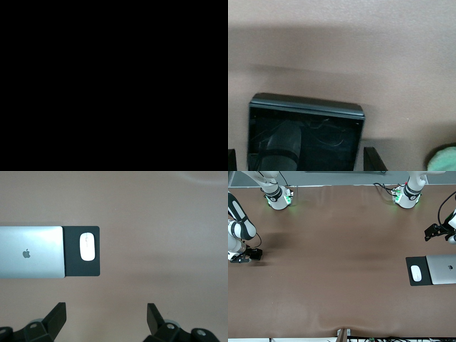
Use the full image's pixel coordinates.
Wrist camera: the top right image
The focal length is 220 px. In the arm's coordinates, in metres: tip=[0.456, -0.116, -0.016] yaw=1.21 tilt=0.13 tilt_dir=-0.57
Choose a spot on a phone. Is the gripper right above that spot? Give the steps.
Phone: pixel (304, 154)
Where the gripper would land: (300, 152)
Error right in the picture ≈ 0.005 m
Error up in the picture ≈ 0.016 m
Picture right, in the arm's axes = (cos(yaw), sin(yaw)) = (cos(1.21), sin(1.21)) = (0.353, 0.936)
Picture up, in the arm's axes = (-sin(yaw), cos(yaw)) = (-0.936, 0.353)
Move = error right × picture right + error up × picture up = 0.005 × (0.353, 0.936) + 0.016 × (-0.936, 0.353) = (-0.013, 0.010) m
New position = tip + move = (0.456, -0.116) + (-0.013, 0.010) = (0.443, -0.106) m
Distance to move = √((-0.013)² + 0.010²) = 0.016 m
Lined up (within 0.02 m)? 0.016 < 0.02, so yes
